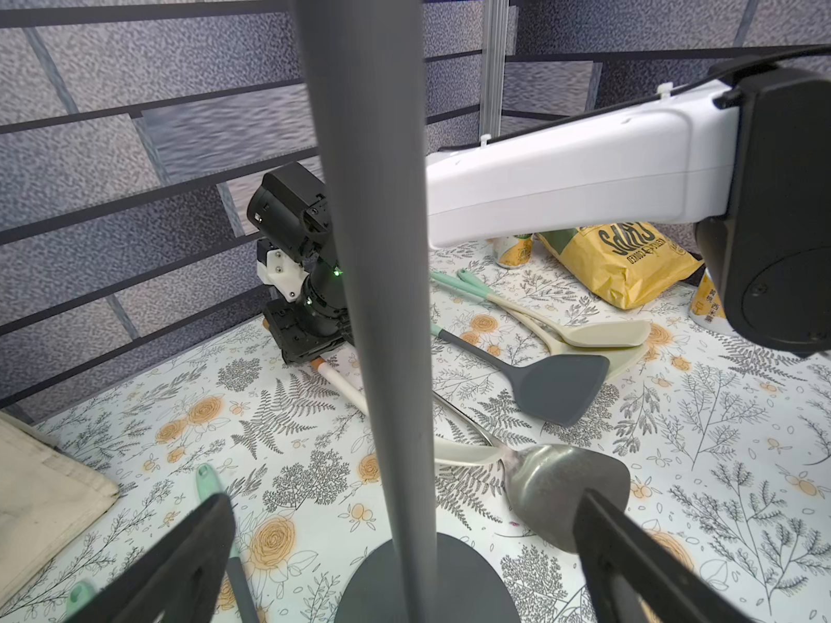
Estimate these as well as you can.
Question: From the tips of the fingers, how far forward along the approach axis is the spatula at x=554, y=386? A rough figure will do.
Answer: 247 millimeters

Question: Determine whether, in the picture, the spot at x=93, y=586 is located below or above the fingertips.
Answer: below

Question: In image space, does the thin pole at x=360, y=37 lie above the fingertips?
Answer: yes

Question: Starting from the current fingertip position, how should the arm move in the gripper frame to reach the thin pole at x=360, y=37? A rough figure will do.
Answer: left 5 millimeters, up 98 millimeters and back 4 millimeters

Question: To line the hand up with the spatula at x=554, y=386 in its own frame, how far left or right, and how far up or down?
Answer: right 172 millimeters and down 157 millimeters

